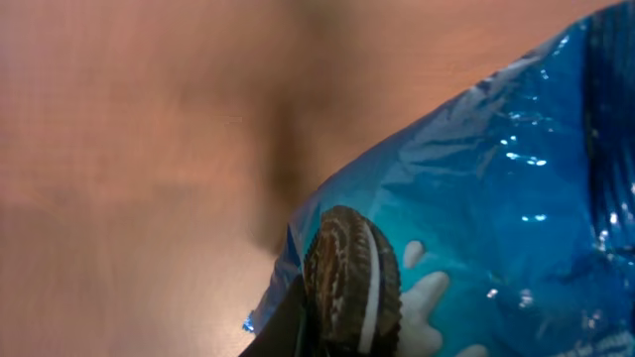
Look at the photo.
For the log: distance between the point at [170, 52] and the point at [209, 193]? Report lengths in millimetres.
~116 millimetres
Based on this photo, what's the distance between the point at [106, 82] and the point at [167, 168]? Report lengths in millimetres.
~81 millimetres
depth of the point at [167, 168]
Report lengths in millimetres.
~241 millimetres
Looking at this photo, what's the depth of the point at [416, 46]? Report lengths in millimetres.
~265 millimetres
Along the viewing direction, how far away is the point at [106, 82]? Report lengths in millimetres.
~243 millimetres
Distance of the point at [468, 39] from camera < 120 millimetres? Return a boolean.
false
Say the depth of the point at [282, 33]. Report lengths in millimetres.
~257 millimetres
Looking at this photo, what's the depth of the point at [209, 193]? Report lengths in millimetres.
~241 millimetres
